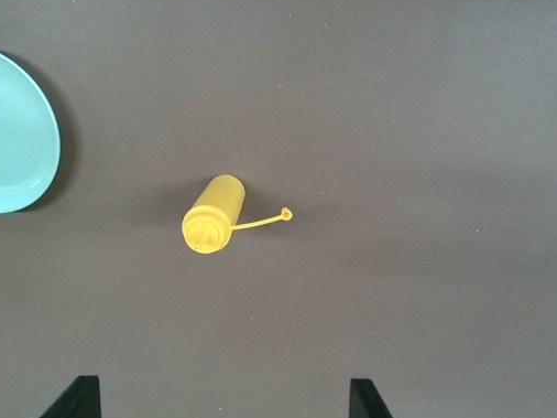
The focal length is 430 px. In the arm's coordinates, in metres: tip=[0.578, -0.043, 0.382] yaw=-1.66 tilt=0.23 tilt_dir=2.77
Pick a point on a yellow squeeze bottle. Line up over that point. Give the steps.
Yellow squeeze bottle: at (208, 225)
Going straight down, the gripper lands at: (265, 179)
Error right in the picture ≈ -0.047 m
Error up in the picture ≈ -0.012 m
Picture right, in the arm's axes = (cos(yaw), sin(yaw)) = (cos(-1.66), sin(-1.66)) = (-0.089, -0.996)
Picture up, in the arm's axes = (-sin(yaw), cos(yaw)) = (0.996, -0.089)
Move = error right * picture right + error up * picture up = -0.047 * (-0.089, -0.996) + (-0.012) * (0.996, -0.089) = (-0.008, 0.048) m
Goal = tip + move = (0.578, -0.043) + (-0.008, 0.048) = (0.570, 0.005) m
Length of the move = sqrt((-0.008)^2 + 0.048^2) = 0.049 m
Lined up already (within 0.02 m)? 0.049 >= 0.02, so no
